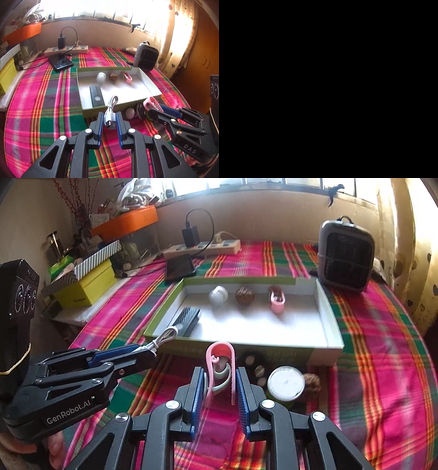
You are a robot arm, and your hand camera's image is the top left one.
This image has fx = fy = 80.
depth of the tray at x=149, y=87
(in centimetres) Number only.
28.7
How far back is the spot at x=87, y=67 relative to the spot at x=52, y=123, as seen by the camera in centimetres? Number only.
16.6
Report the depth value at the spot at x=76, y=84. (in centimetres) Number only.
23.5
